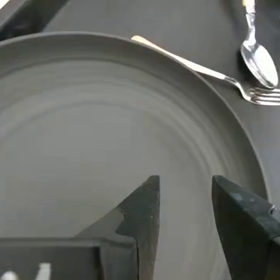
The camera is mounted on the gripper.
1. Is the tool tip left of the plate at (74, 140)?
nope
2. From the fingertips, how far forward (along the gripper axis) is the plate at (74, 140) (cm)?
7.7 centimetres
